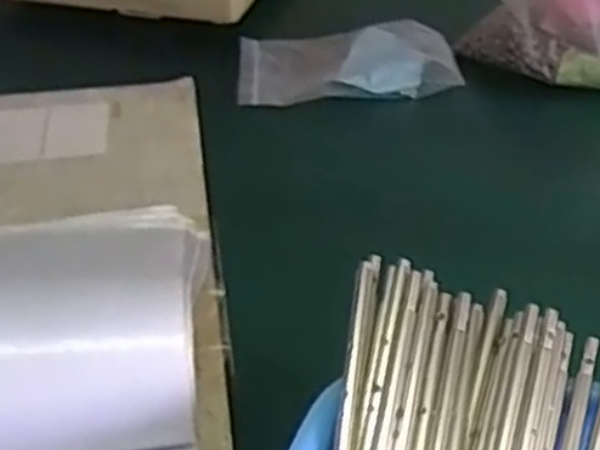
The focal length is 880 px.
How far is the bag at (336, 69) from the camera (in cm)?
75.9
